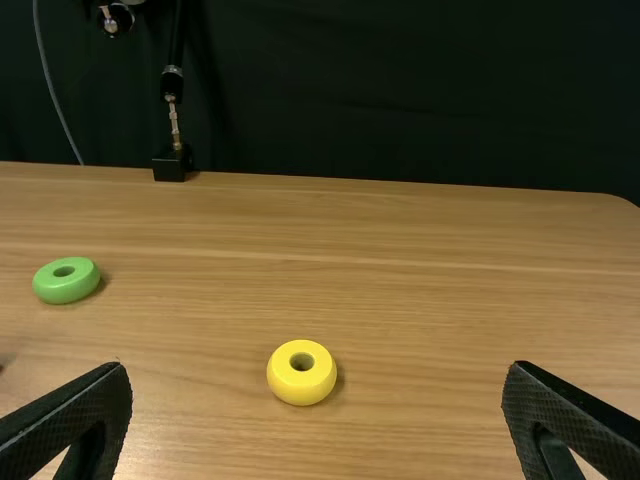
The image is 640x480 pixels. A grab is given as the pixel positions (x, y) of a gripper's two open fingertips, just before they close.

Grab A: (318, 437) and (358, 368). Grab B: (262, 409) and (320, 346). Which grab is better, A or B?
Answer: B

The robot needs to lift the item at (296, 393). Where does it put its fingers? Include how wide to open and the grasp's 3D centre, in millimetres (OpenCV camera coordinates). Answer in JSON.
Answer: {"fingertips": [[252, 378], [351, 381]], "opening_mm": 70, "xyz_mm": [-8, 99, 277]}

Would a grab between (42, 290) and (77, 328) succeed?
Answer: No

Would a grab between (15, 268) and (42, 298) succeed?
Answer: No

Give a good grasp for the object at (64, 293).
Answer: [[22, 300], [112, 272]]

